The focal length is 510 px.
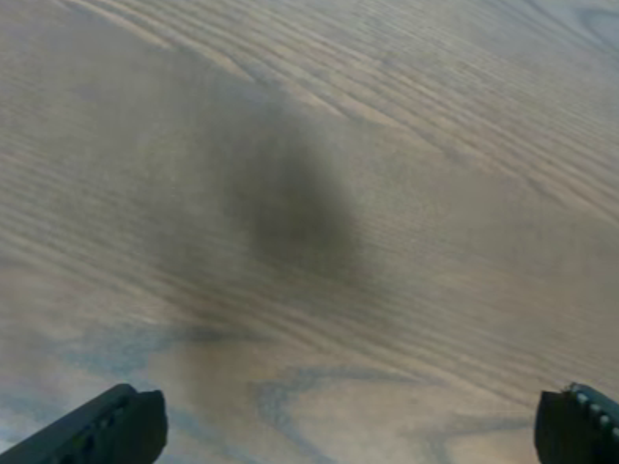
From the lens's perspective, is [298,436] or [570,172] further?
[570,172]

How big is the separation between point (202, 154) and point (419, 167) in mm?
165

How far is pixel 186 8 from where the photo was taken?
401 mm

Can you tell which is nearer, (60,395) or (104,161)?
(60,395)

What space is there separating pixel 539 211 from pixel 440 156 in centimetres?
9.7

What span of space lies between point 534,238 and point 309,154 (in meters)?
0.195

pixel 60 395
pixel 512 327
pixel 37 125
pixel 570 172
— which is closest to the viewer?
pixel 60 395

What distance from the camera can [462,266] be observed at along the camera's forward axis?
37.7cm

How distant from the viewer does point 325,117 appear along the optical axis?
0.395 meters

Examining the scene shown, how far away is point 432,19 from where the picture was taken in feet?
1.520

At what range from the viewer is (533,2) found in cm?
51.1

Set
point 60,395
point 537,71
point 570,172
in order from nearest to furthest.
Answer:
point 60,395, point 570,172, point 537,71

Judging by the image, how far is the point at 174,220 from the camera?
338mm

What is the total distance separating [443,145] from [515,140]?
0.075m

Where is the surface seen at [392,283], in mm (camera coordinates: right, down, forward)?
(59, 37, 358)

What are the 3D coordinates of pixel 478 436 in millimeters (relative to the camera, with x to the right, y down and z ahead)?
(113, 137, 333)

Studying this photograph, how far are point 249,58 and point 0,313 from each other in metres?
0.240

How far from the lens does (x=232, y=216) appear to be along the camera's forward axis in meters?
0.348

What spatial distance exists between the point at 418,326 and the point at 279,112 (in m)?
0.187

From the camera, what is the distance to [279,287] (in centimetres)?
33.8

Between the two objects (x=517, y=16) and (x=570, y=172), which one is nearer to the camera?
(x=570, y=172)

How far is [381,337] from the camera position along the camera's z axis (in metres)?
0.343

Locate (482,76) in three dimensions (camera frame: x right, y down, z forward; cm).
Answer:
(15.8, -14.2, 45.4)
